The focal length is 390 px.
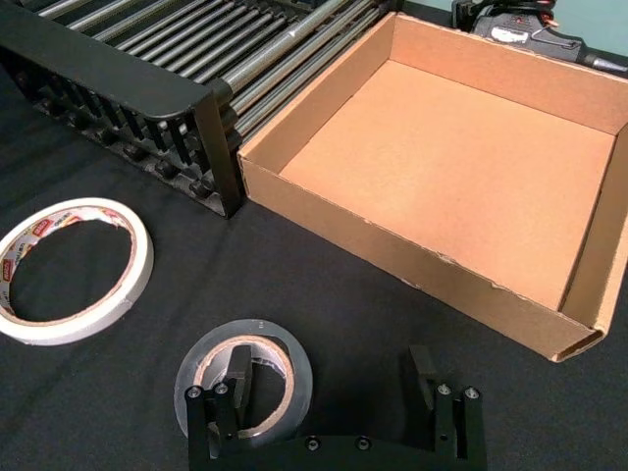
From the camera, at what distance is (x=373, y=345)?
199mm

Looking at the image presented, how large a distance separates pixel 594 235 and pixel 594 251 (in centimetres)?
2.0

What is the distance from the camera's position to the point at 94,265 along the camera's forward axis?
22.9 centimetres

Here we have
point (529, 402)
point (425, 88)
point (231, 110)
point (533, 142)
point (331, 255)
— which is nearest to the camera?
point (529, 402)

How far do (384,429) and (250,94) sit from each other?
0.614 ft

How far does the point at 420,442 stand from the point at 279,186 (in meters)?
0.149

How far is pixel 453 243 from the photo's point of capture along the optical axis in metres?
0.233

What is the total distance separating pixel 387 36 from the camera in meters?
0.320

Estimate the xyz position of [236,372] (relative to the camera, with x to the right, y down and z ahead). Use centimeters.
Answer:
(-3.4, 5.6, 16.4)

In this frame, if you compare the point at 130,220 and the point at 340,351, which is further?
the point at 130,220

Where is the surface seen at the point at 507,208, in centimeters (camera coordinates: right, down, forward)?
(12.3, -2.1, 24.7)

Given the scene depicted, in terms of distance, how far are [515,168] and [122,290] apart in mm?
262

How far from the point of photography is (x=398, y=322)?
20.6cm

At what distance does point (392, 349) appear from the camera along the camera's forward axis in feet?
0.647

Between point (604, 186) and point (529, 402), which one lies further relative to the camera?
point (604, 186)

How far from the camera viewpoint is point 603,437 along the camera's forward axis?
173 mm

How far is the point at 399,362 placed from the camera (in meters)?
0.194
